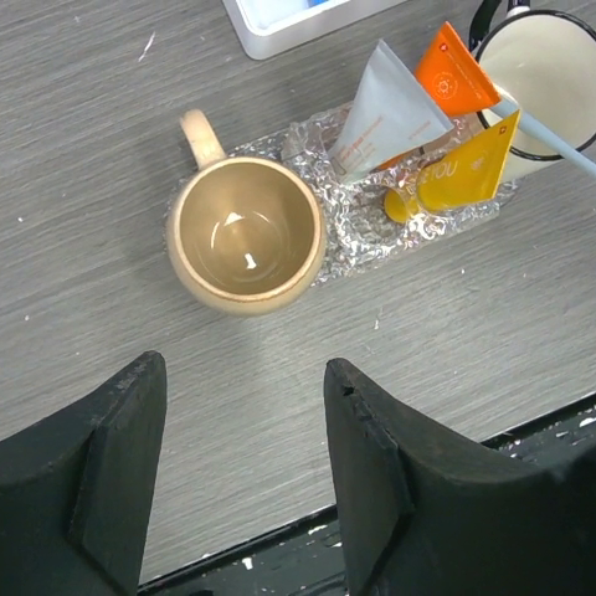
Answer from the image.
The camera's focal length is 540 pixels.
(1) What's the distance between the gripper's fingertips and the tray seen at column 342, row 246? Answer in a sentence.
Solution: I'd put it at 19.4cm.
